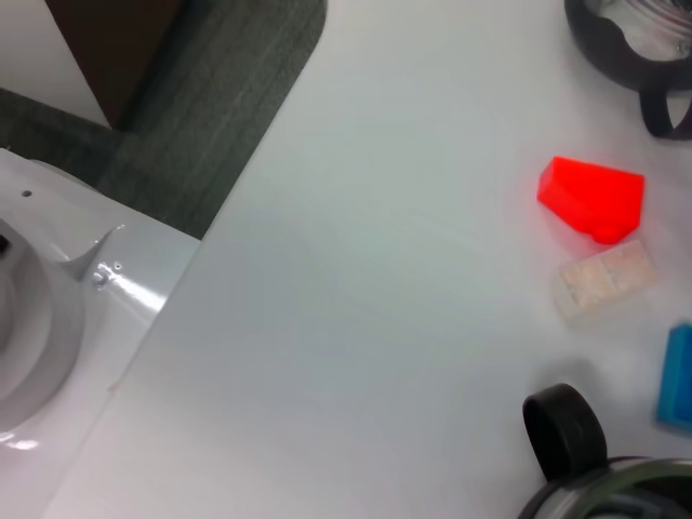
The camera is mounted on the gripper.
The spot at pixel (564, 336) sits 8.8 inches from the camera.
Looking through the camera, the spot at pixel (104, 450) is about 8.1 inches away.
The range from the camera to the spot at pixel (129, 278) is 19.4 inches.
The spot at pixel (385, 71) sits 9.9 inches from the camera.
